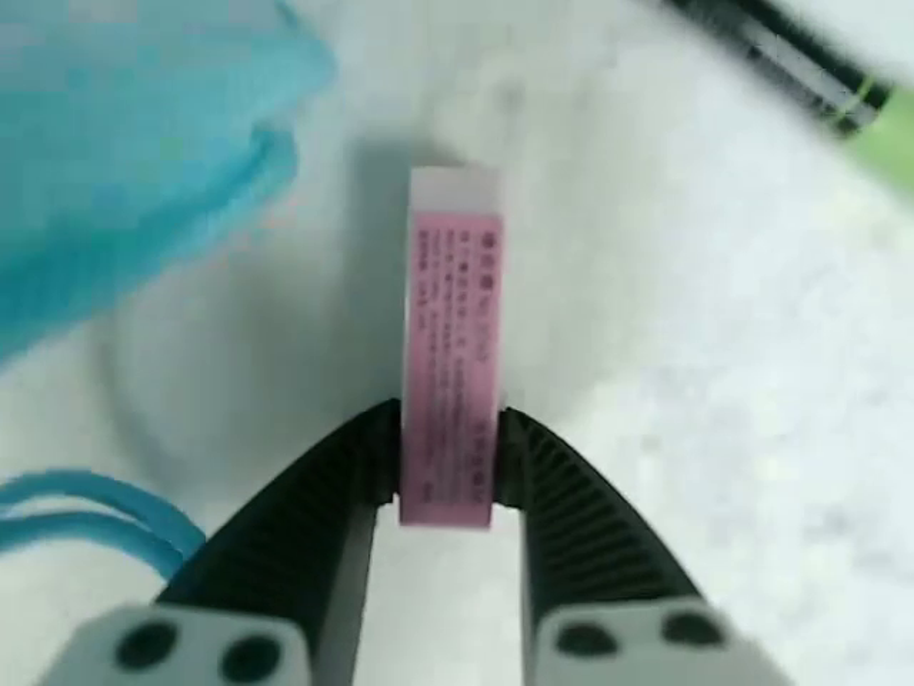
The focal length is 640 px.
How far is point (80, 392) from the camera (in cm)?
12.1
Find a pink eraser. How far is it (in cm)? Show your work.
Pixel: (454, 285)
Edge pixels: (445, 525), (458, 167)
Size in pixels = √((458 - 445)² + (525 - 167)²) = 358 px
True size ≈ 6.5 cm
Distance from the camera = focal length × true size / size in pixels = 640 × 6.5 / 358 = 11.6 cm
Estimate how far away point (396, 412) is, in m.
0.125
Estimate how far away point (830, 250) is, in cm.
11.8
